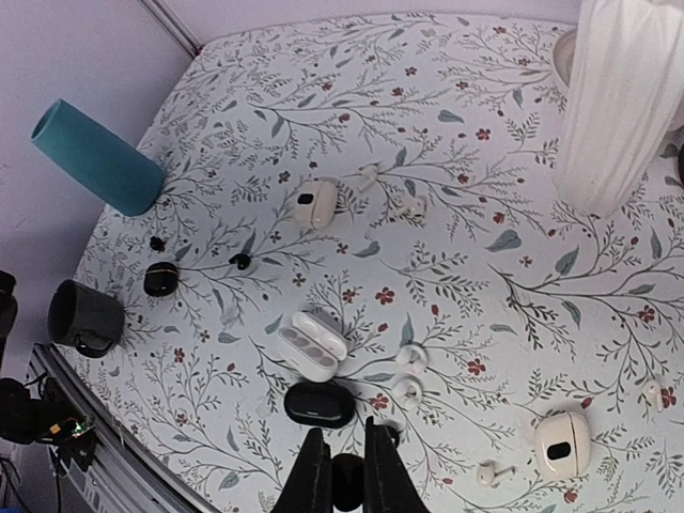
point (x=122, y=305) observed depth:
46.4 centimetres.
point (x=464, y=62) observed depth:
39.9 centimetres.
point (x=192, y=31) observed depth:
66.1 centimetres.
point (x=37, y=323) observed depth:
53.8 centimetres.
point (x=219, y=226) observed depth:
44.1 centimetres.
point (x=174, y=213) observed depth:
48.6 centimetres.
